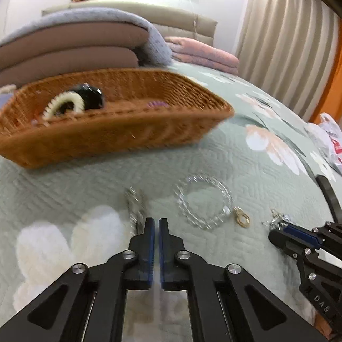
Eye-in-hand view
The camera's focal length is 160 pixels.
A straight line from the silver clip @ (x=133, y=202) to the wicker basket @ (x=108, y=142) would be 0.064 m long.
The distance of the point at (x=19, y=147) from the point at (x=141, y=312) is about 0.158 m.
Of the point at (x=231, y=72) and the wicker basket @ (x=108, y=142), the one nearer the lens is the wicker basket @ (x=108, y=142).
Of the silver clip @ (x=133, y=202) and the point at (x=279, y=94), the camera is closer to the silver clip @ (x=133, y=202).
From where the picture was taken, the point at (x=19, y=147) is about 0.090 m away.
The point at (x=281, y=223) is at a depth of 0.138 m.
The 3D distance between the point at (x=279, y=94) and the point at (x=231, y=72) comes to 0.653 m.
